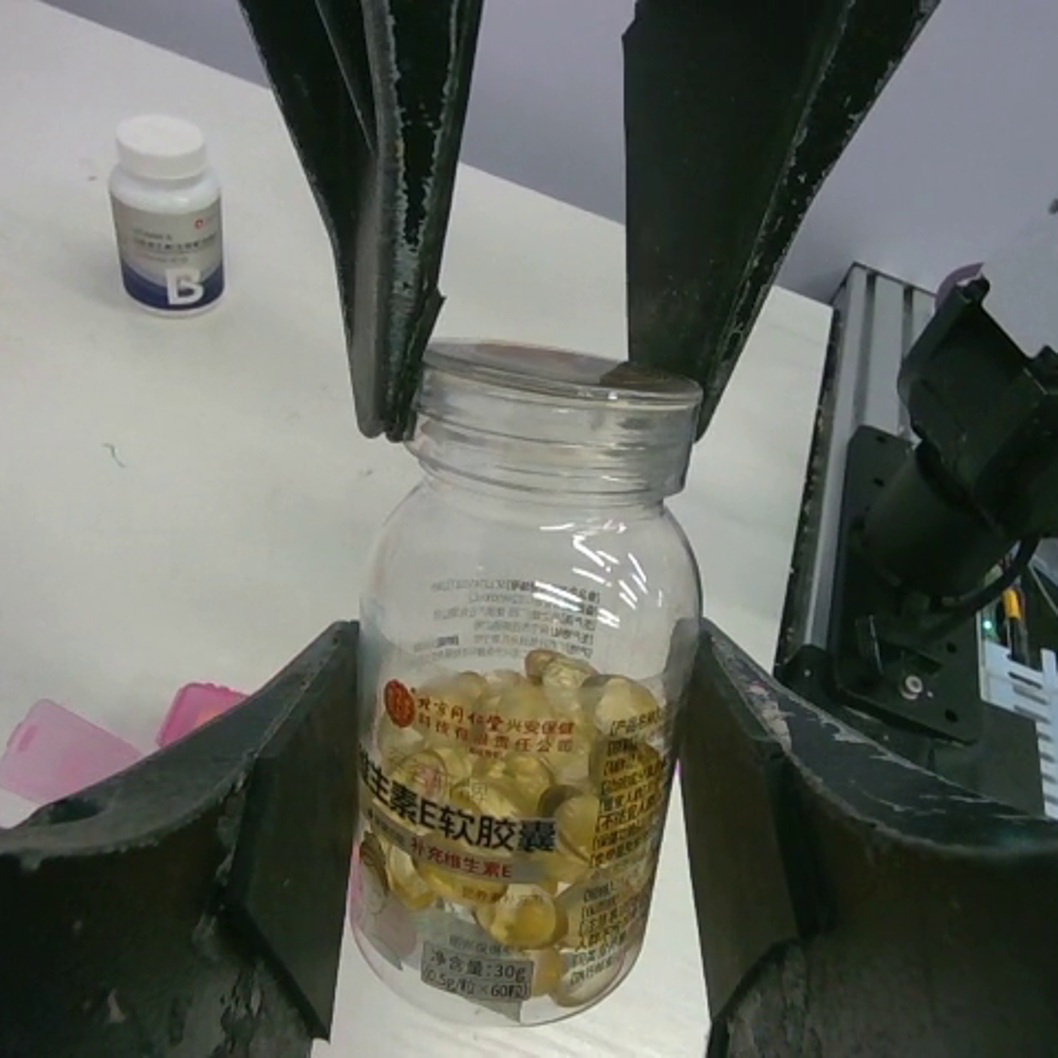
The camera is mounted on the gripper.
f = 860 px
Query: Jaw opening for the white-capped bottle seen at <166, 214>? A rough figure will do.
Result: about 5 centimetres
